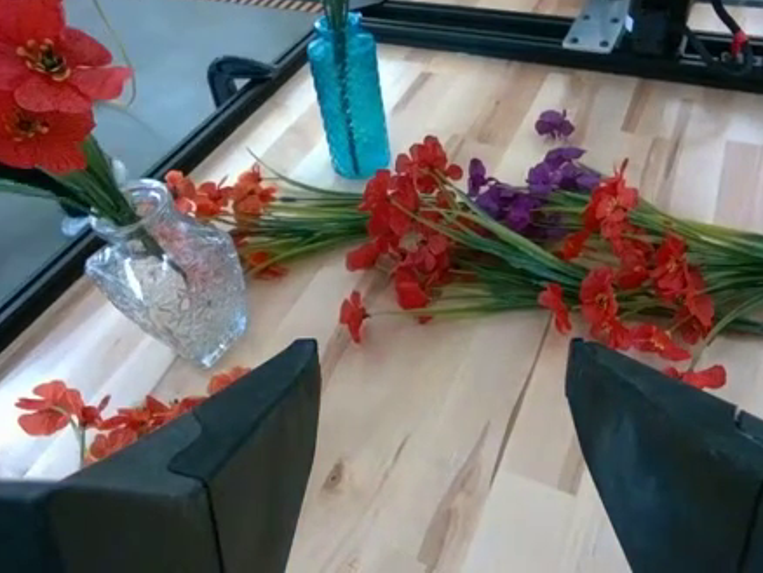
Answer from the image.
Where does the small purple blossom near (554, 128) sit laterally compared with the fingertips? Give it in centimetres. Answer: right: 13.4
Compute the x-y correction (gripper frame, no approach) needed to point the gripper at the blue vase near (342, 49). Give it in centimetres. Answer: left: 5.2, then up: 6.3
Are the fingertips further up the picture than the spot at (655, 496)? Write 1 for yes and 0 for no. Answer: 1
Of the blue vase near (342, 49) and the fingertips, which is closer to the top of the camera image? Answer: the blue vase near (342, 49)
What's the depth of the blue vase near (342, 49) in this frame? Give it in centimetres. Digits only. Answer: 43.0
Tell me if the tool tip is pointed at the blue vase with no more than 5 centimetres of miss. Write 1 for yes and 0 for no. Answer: 0
